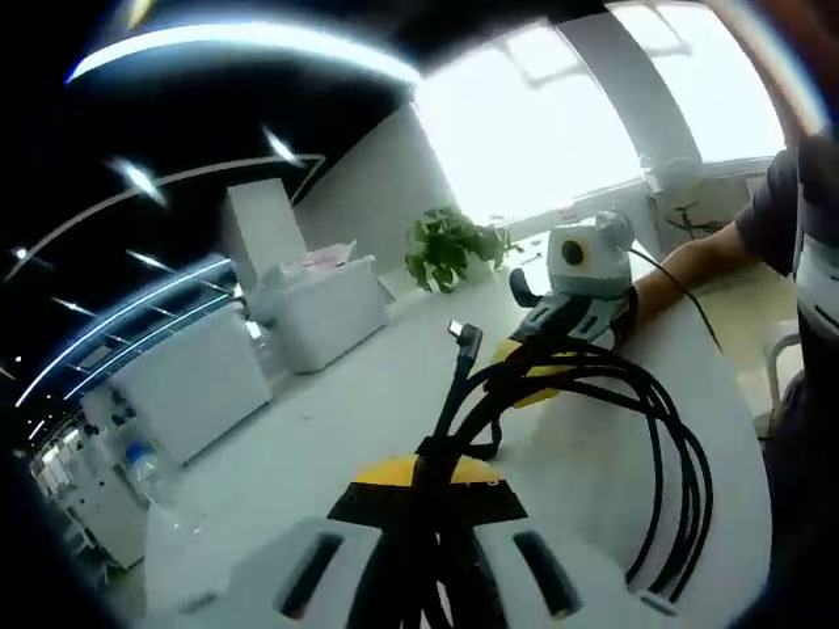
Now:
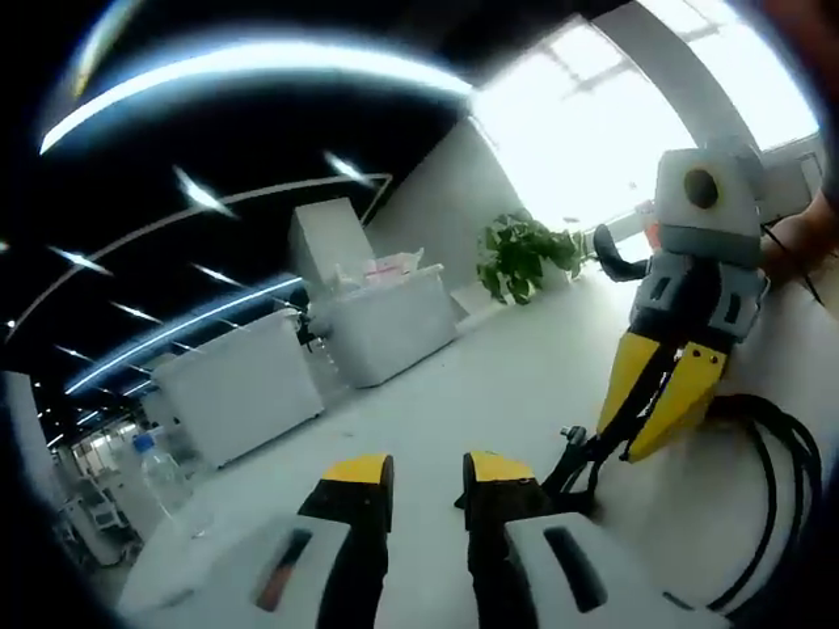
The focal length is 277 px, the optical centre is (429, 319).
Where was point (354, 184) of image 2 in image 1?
[286, 164]
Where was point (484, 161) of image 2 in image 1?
[419, 149]
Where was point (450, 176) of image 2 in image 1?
[383, 160]
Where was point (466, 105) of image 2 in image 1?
[409, 92]
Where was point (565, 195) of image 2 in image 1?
[495, 186]
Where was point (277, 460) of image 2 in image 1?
[242, 448]
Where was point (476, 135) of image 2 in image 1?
[415, 122]
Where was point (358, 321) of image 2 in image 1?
[299, 312]
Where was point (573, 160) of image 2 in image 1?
[507, 153]
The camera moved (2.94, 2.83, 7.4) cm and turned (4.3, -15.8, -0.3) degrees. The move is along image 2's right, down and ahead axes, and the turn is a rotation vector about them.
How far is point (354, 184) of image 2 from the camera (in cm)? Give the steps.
Same point in image 1: (286, 164)
Lens distortion: too large to triangulate
Depth by eye ~ 308.6 cm
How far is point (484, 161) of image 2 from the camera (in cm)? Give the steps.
Same point in image 1: (419, 149)
Lens distortion: too large to triangulate
Depth by eye ~ 247.3 cm
